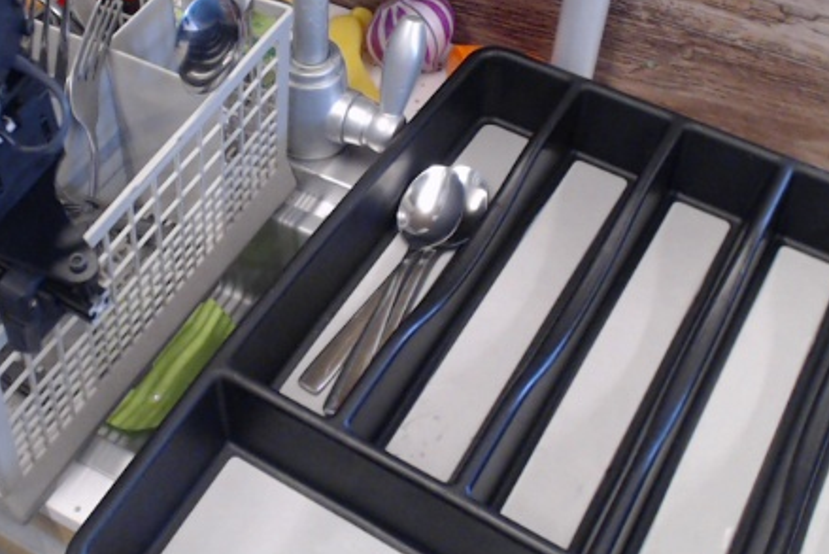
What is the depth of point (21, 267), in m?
0.369
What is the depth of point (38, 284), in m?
0.371
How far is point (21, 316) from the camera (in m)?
0.376
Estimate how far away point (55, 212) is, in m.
0.368
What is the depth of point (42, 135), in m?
0.367
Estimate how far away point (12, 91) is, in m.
0.341
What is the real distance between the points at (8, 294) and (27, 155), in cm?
4.5
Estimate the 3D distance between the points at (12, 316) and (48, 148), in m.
0.058
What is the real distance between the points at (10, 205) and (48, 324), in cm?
6.0
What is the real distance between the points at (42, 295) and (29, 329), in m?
0.016
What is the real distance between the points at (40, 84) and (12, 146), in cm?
2.1
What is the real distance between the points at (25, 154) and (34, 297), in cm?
4.7
